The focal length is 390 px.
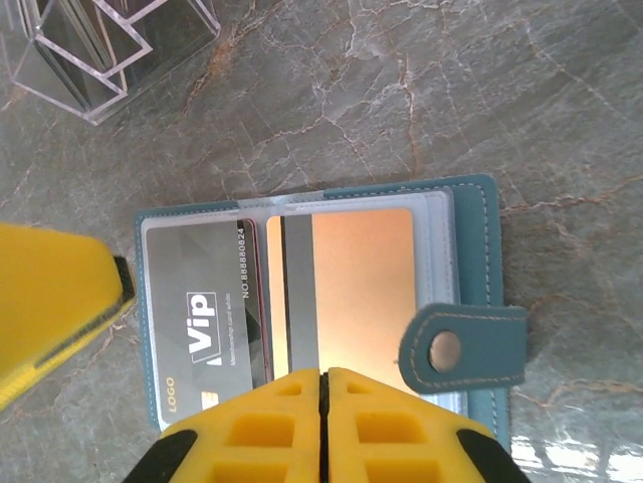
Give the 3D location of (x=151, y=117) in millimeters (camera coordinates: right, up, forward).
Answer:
(-85, 59, 191)

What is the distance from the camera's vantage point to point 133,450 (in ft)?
0.69

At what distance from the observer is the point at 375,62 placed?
0.14 metres

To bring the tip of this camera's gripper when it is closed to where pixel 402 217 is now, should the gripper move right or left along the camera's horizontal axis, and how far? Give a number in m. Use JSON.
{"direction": "right", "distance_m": 0.024}

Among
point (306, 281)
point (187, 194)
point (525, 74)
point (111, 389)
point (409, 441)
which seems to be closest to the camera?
point (409, 441)

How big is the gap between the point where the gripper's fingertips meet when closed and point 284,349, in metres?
0.06

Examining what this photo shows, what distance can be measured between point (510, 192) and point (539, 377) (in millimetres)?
57

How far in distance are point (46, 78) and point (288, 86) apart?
0.348 ft

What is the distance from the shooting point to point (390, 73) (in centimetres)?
13.6

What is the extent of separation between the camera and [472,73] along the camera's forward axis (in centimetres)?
12.3

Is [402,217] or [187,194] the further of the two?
[187,194]

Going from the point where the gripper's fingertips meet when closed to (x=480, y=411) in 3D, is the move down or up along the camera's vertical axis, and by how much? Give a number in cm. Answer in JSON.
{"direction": "down", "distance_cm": 2.0}

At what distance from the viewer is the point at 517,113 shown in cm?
11.8

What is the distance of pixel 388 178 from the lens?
5.42 inches

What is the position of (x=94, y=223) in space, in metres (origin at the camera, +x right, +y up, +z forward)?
(-0.128, 0.008, 0.216)

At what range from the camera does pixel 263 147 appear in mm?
161

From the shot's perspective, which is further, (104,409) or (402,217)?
(104,409)

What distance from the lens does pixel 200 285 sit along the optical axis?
0.529 feet

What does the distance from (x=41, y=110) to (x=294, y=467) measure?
0.881 ft

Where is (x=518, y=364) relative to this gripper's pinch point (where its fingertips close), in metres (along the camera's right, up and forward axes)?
(0.055, -0.001, 0.018)

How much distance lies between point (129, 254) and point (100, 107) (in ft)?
0.25

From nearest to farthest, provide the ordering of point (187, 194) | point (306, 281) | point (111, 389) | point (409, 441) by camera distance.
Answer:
point (409, 441), point (306, 281), point (187, 194), point (111, 389)

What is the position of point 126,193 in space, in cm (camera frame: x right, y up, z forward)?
(-10.3, 2.3, 20.2)

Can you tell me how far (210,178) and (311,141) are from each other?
5.3 cm

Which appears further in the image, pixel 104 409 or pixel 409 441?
pixel 104 409

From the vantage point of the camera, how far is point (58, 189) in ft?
0.75

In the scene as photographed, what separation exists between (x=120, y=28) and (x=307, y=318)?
13.4cm
